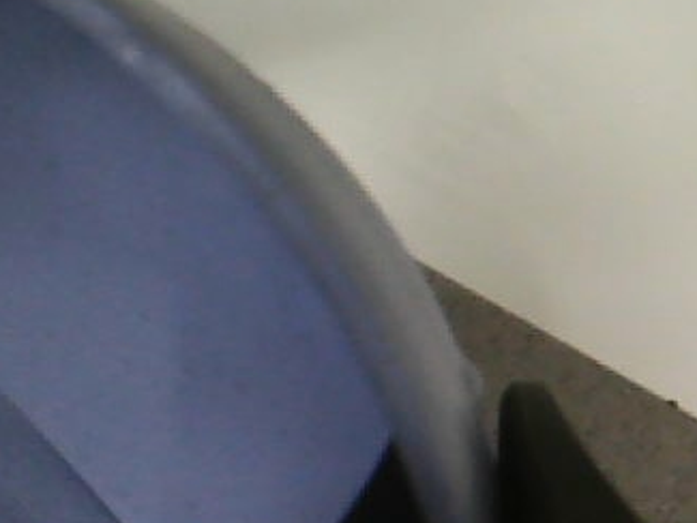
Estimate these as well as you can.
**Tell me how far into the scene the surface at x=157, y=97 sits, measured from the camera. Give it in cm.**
I'd estimate 15.1 centimeters.

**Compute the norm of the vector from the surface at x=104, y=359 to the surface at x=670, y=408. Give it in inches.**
I get 12.4 inches.

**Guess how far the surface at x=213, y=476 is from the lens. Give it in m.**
It's 0.169 meters away.

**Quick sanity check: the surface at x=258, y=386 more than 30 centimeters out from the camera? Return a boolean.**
false

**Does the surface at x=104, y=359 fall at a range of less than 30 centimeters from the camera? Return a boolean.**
true

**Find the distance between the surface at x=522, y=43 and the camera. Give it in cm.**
About 32.3 centimeters.

